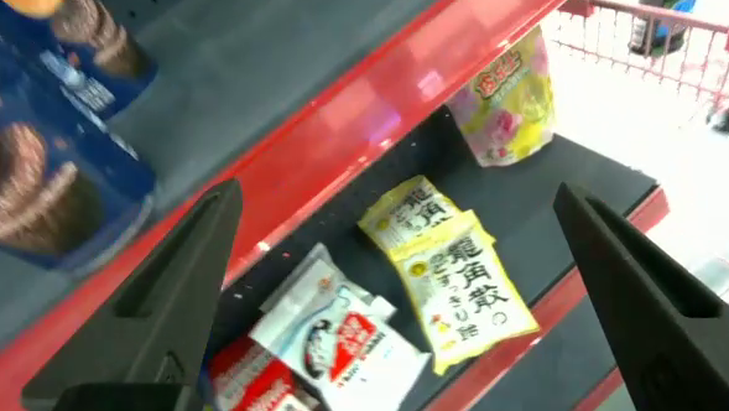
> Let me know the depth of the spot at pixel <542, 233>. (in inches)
21.6 inches
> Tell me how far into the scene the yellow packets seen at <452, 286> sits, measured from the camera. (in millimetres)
527 millimetres
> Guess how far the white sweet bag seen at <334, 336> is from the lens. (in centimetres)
53.1 centimetres
